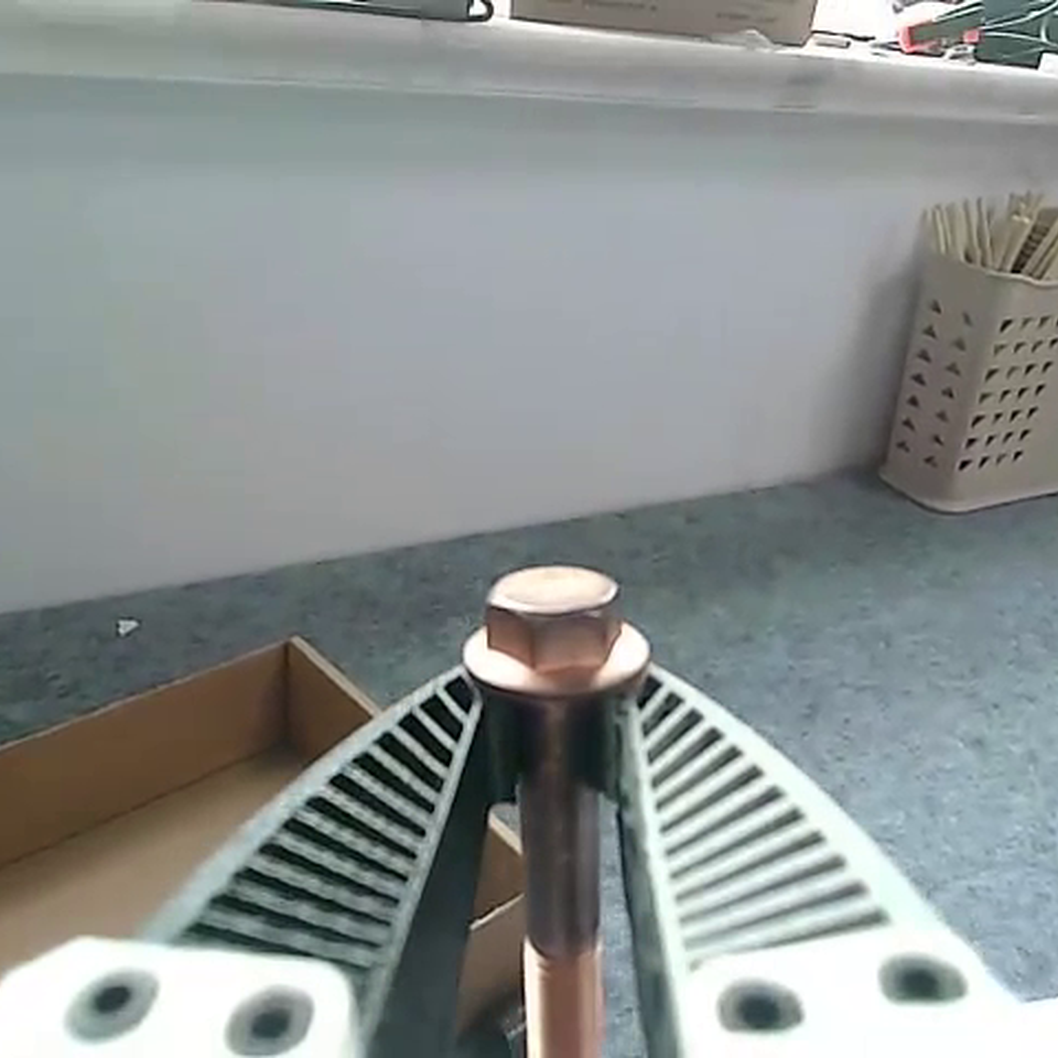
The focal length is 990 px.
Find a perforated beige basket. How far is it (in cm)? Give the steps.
Pixel: (1015, 353)
Edges: (989, 506), (1036, 280)
Span in the image = sqrt((1036 - 989)^2 + (506 - 280)^2) = 231 px
Actual span: about 16.0 cm
Depth = focal length * actual span / span in the image = 990 * 16.0 / 231 = 68.6 cm
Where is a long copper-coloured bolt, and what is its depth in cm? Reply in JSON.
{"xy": [554, 651], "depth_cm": 11.7}
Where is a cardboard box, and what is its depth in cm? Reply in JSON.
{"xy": [40, 843], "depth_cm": 34.5}
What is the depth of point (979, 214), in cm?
65.2
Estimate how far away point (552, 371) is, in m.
0.55
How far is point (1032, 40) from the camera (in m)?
0.64
